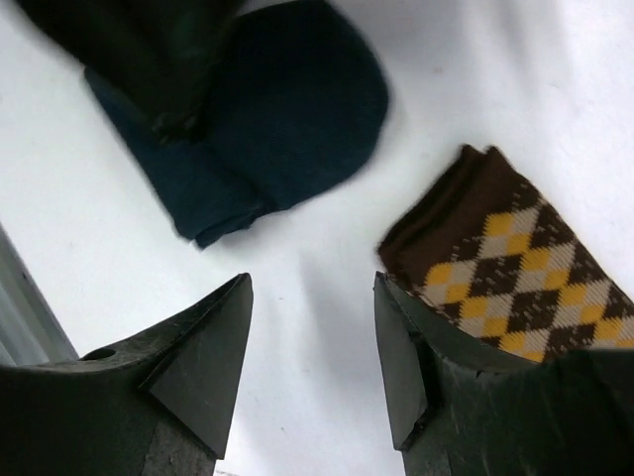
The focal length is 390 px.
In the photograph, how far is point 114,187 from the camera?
19.7 cm

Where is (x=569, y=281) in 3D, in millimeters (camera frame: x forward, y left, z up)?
(198, -125, -23)

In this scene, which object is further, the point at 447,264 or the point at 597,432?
the point at 447,264

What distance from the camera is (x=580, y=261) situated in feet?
0.64

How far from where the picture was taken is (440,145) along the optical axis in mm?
191

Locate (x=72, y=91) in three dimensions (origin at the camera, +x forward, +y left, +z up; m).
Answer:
(0.186, 0.122, 0.070)

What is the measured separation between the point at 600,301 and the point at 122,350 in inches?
8.78

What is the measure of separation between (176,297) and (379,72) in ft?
0.51

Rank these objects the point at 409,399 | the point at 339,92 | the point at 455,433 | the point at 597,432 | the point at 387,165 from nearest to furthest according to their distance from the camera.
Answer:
the point at 597,432 < the point at 455,433 < the point at 409,399 < the point at 339,92 < the point at 387,165

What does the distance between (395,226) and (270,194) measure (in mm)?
65

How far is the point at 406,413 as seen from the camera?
0.285ft

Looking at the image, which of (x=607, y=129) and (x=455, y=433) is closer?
(x=455, y=433)

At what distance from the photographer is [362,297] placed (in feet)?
0.70

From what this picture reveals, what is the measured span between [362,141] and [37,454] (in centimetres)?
15.8

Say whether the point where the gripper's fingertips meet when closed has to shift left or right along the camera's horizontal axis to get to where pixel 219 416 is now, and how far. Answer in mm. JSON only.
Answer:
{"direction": "left", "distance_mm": 24}

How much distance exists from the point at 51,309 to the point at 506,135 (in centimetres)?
26.0

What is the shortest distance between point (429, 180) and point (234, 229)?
100 millimetres

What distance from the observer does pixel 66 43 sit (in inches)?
4.93

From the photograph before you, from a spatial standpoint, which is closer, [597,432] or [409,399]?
[597,432]

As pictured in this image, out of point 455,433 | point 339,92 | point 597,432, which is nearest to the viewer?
point 597,432

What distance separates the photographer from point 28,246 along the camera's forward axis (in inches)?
8.10

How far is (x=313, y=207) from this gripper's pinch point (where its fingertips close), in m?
0.06

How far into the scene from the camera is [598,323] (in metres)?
0.20

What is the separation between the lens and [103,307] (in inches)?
8.45

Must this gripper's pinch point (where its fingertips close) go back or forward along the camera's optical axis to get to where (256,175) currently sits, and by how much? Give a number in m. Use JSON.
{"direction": "forward", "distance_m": 0.035}

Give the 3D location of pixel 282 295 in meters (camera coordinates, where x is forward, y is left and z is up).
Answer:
(0.212, 0.023, -0.032)

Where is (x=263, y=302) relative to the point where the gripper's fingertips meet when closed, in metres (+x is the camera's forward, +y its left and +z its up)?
(0.065, 0.029, -0.018)
